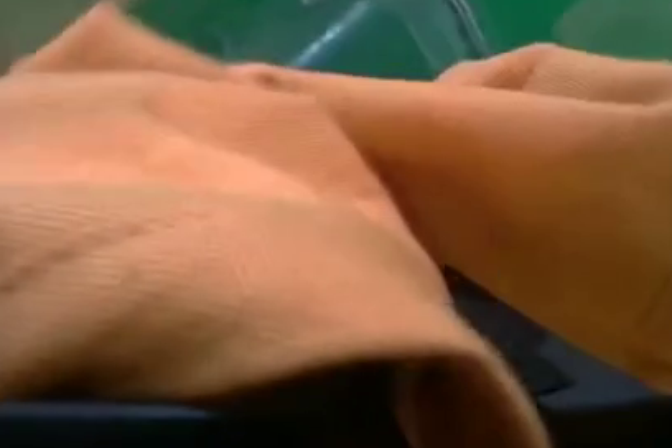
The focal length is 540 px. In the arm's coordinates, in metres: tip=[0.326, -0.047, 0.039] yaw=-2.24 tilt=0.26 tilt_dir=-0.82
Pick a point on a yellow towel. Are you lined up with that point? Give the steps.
Yellow towel: pixel (239, 221)
Going straight down, the gripper lands at: (378, 250)
Gap right in the picture ≈ -0.025 m
Gap up in the picture ≈ 0.021 m
Picture right, in the arm's axes = (cos(yaw), sin(yaw)) = (cos(-2.24), sin(-2.24)) = (-0.620, -0.784)
Picture up, in the arm's axes = (-sin(yaw), cos(yaw)) = (0.784, -0.620)
Move = gap right × picture right + gap up × picture up = -0.025 × (-0.620, -0.784) + 0.021 × (0.784, -0.620) = (0.032, 0.007) m
New position = tip + move = (0.326, -0.047) + (0.032, 0.007) = (0.358, -0.040) m
Distance to move = √(0.032² + 0.007²) = 0.033 m
Lined up (within 0.02 m)? 0.033 ≥ 0.02, so no
